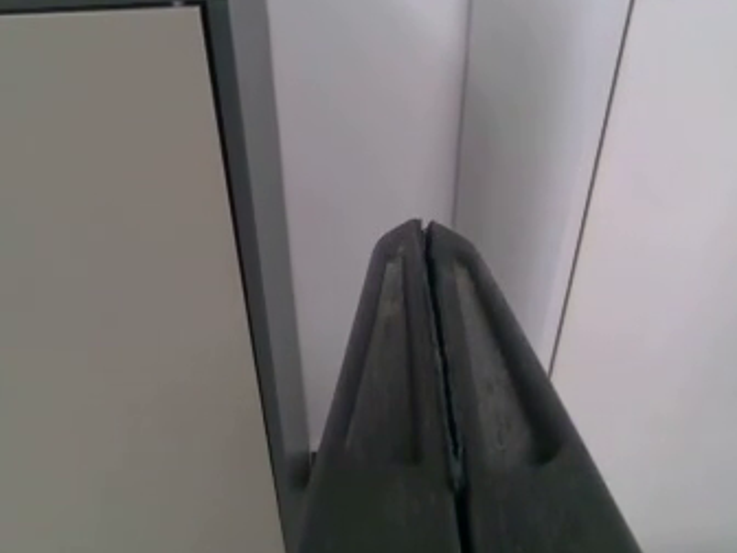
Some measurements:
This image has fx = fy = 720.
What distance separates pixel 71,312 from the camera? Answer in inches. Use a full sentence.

The range from the camera to pixel 71,312 is 16.4 in.

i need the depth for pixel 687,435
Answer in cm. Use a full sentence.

The depth of pixel 687,435 is 55.2 cm.

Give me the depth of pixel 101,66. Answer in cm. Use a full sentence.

The camera is separated from pixel 101,66 by 32.3 cm.

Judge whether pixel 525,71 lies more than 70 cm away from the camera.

No.

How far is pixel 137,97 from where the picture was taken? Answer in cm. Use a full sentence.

The depth of pixel 137,97 is 33.3 cm.

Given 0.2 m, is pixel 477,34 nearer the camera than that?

No.

